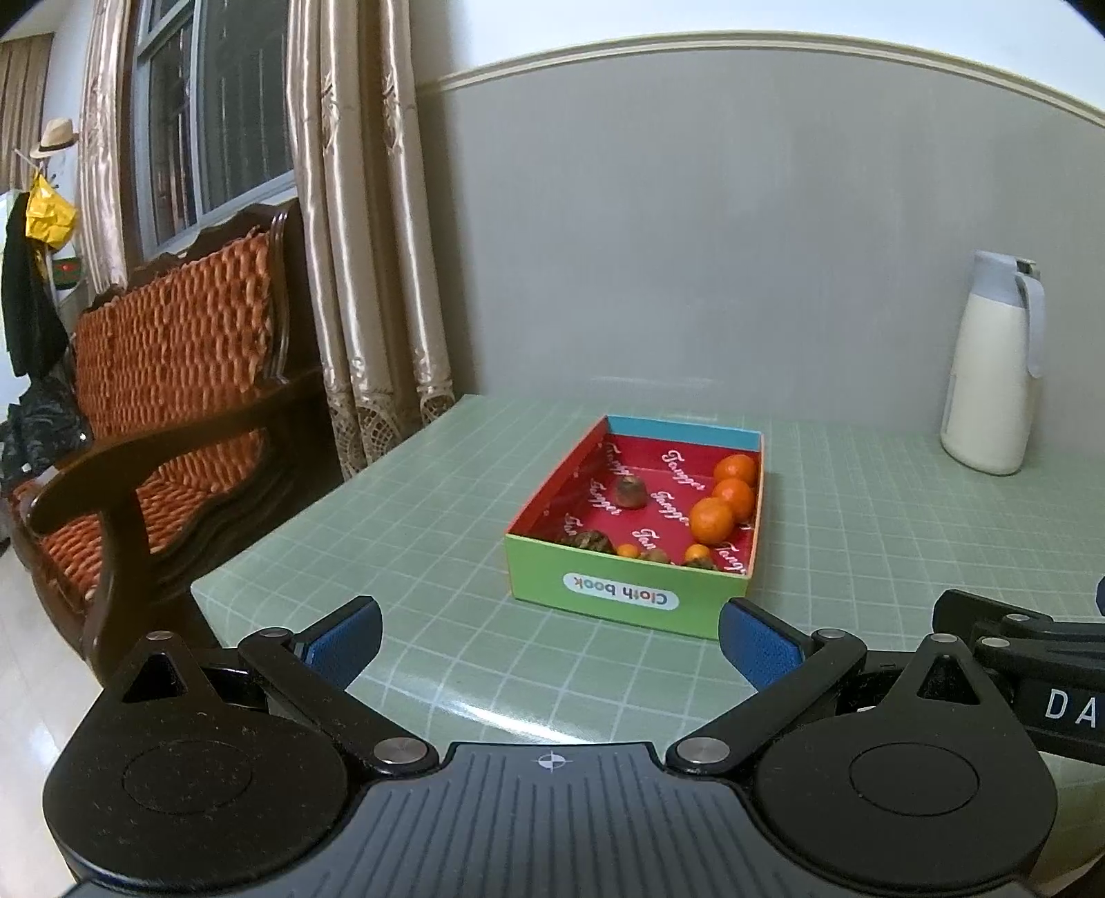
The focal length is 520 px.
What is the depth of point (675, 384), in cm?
74.5
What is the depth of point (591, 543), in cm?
38.6
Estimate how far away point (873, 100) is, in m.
0.443
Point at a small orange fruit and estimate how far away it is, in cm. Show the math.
Pixel: (711, 516)
Edges: (712, 497), (712, 545)
Size in pixels = 545 − 497 = 48 px
Actual size ≈ 3.9 cm
Depth = focal length × actual size ÷ size in pixels = 520 × 3.9 ÷ 48 = 42.2 cm
